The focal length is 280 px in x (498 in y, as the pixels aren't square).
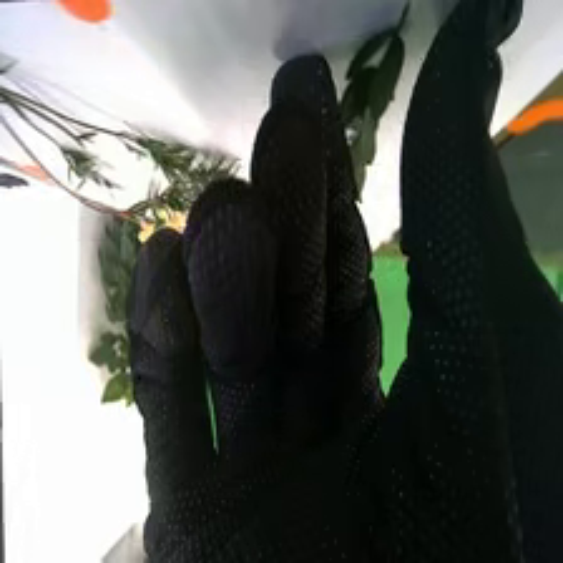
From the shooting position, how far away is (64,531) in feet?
8.726

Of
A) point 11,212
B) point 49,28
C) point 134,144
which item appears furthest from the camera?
point 11,212

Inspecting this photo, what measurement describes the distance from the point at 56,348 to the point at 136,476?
3.962 ft

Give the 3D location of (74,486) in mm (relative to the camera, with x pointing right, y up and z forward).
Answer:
(-2014, -1115, 2697)

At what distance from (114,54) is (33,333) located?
311.5 centimetres

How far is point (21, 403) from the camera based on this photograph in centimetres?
240.4

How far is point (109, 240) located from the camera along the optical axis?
9.142ft

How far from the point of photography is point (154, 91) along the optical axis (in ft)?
0.413

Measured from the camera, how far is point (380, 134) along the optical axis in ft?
0.475

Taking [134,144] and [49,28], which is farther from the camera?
[134,144]

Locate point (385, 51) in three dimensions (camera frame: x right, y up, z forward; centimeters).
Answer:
(3.6, 4.5, 9.9)

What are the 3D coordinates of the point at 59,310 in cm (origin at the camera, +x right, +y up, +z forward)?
(-201.9, -15.5, 252.4)

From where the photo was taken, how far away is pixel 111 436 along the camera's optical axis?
9.639ft

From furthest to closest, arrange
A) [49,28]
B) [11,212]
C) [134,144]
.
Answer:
[11,212]
[134,144]
[49,28]

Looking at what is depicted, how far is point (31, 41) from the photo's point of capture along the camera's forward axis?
0.347 feet

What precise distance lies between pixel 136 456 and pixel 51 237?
1.570 metres

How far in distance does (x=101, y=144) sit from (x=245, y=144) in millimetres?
91

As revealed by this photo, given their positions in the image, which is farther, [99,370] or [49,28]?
[99,370]

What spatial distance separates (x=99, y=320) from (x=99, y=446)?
2.378ft

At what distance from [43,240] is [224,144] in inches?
118.81

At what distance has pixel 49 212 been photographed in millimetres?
2417

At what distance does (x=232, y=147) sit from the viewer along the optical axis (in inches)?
6.46

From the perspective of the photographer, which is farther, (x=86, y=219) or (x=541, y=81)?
(x=86, y=219)
